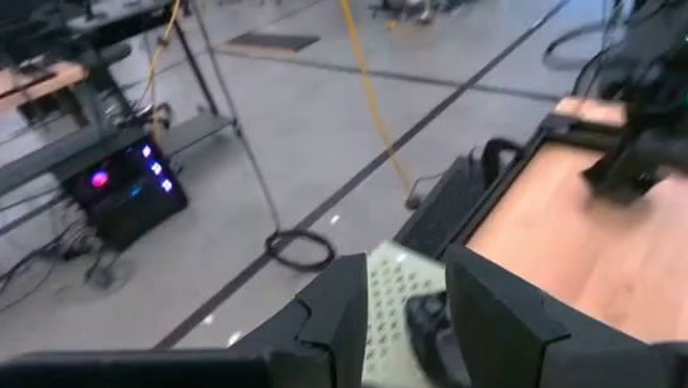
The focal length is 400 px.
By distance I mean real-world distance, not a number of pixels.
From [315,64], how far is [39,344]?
2.916 metres

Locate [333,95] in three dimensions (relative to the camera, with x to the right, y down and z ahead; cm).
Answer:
(-7.9, -77.5, 317.6)

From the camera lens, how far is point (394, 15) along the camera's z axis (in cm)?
445.9

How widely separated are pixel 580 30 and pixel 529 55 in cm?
59.6

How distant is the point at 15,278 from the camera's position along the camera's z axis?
7.282 ft

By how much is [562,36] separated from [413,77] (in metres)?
1.252

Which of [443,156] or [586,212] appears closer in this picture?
[586,212]

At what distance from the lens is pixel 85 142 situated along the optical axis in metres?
2.159

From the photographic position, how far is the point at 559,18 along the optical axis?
3.411 metres

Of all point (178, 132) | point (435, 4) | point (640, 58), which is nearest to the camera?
point (640, 58)

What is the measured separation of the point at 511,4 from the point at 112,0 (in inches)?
139.07

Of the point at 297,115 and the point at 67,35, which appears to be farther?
the point at 297,115

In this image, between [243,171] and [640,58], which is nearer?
[640,58]

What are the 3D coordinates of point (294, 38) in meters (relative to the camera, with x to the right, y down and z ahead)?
(-0.556, -1.778, 4.606)

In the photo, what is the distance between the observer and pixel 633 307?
1.446 feet

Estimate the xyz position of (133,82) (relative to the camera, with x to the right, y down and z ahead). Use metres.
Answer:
(-1.973, -1.046, 3.868)

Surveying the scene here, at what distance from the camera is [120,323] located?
1793 mm

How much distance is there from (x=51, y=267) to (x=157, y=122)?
4.640 ft

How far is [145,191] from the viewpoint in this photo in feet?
7.321

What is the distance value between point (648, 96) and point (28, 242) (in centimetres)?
303.0

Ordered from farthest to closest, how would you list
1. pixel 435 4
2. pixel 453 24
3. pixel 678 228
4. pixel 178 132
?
pixel 435 4 → pixel 453 24 → pixel 178 132 → pixel 678 228

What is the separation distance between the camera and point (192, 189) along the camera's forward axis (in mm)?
2535

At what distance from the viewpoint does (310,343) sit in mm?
59
